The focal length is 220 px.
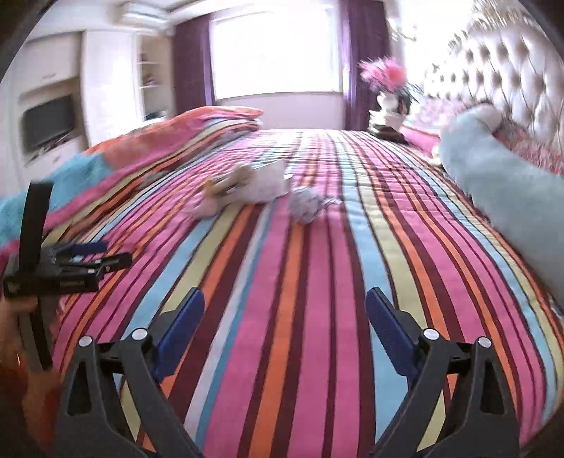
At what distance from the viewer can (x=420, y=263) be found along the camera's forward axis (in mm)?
258

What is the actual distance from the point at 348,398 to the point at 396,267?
0.178 meters

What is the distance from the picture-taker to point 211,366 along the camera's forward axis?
6.45 inches

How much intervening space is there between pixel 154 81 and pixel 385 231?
138.24 inches

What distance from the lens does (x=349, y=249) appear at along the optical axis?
0.295 meters

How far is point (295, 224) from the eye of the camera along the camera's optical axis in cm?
35.6

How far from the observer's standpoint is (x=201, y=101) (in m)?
2.397

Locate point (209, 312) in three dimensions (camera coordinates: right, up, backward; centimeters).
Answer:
(-8.5, -8.9, -21.8)

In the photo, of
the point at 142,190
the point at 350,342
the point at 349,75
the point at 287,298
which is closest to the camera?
the point at 350,342

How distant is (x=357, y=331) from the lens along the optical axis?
7.49 inches

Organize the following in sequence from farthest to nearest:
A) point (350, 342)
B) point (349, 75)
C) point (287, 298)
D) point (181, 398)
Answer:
1. point (349, 75)
2. point (287, 298)
3. point (350, 342)
4. point (181, 398)

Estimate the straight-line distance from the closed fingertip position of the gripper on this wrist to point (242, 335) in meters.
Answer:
0.103

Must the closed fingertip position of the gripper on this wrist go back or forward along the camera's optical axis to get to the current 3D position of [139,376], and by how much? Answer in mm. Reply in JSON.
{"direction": "back", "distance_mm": 85}

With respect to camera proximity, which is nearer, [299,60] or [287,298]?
[287,298]

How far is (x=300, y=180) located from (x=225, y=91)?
2.755 m

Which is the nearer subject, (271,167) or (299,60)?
(271,167)

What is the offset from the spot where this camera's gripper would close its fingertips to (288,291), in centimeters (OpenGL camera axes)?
(0.2, -3.1, -11.1)

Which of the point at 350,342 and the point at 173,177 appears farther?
the point at 173,177

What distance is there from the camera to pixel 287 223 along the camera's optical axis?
1.178 feet

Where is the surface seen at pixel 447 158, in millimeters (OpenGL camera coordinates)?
(561, 257, -571)

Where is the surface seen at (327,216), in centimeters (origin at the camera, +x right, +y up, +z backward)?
(7.2, 2.7, -37.0)

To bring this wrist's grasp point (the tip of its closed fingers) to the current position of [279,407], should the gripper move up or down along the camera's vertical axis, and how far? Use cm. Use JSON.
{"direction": "down", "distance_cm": 10.5}

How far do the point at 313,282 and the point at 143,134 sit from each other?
0.816 meters

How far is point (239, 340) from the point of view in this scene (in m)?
0.190

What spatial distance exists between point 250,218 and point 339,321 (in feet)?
0.785

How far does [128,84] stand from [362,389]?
9.371 ft

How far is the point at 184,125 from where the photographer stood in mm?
755
